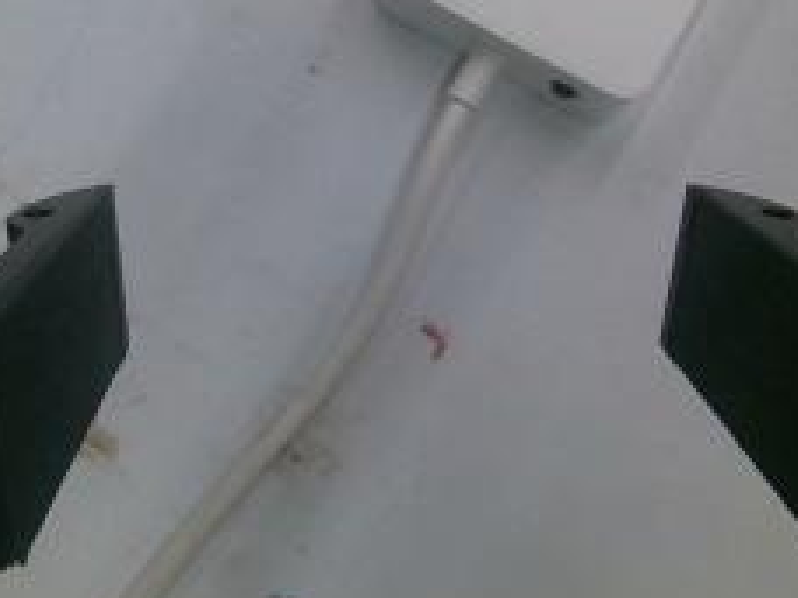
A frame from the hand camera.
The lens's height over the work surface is 236mm.
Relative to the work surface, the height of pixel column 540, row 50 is 29mm.
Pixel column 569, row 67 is 29mm above the work surface.
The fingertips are 122mm off the work surface.
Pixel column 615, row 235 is 0mm above the work surface.
